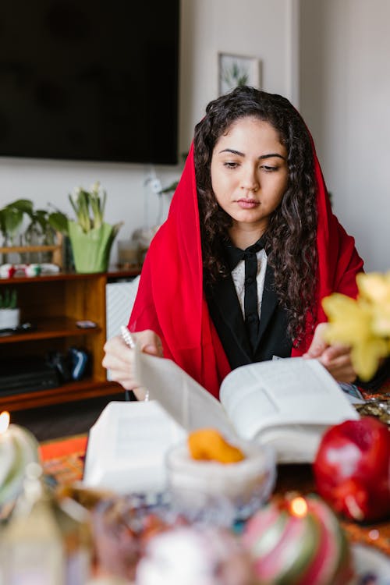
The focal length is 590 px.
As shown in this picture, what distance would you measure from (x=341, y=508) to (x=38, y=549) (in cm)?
32

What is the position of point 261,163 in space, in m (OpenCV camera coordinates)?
(0.14, -0.27, 1.26)

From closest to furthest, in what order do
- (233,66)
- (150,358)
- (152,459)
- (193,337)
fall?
(152,459) → (150,358) → (193,337) → (233,66)

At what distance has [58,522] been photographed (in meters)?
0.46

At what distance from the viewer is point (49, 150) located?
2.96 metres

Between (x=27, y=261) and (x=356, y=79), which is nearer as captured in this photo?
(x=27, y=261)

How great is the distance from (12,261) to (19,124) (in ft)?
2.18

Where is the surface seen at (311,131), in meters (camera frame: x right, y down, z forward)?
(0.81, -1.12, 4.11)

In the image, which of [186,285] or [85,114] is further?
[85,114]

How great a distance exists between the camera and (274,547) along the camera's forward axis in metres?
0.44

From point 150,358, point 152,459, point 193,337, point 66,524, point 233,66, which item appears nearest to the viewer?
point 66,524

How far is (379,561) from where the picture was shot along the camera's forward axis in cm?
50

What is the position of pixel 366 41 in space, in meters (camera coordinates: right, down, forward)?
(1.16, -1.69, 4.00)

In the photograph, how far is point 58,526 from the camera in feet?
1.50

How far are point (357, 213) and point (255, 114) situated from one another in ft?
9.87

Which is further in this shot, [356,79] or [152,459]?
[356,79]

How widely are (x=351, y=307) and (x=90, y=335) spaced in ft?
8.35

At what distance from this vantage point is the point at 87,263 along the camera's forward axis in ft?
9.18

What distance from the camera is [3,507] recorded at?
576mm

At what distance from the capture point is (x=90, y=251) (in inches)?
109

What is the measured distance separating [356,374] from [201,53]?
2.85 m

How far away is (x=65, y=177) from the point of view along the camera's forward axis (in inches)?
121

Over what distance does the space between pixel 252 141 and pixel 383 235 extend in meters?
2.96
